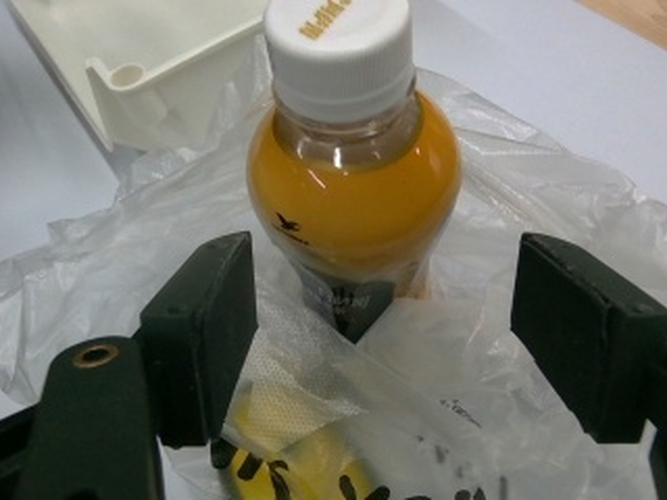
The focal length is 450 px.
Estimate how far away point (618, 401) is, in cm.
7.4
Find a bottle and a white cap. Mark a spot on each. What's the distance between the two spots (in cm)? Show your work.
Bottle: pixel (355, 169), depth ≈ 10.4 cm
White cap: pixel (340, 40), depth ≈ 8.3 cm
Difference in the image plane ≈ 2.0 cm
Depth difference = 10.4 - 8.3 = 2.1 cm
Straight-line distance = √(difference in the image plane² + depth difference²) = √(2.0² + 2.1²) = 2.9 cm
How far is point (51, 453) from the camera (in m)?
0.050
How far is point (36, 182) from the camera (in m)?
0.291
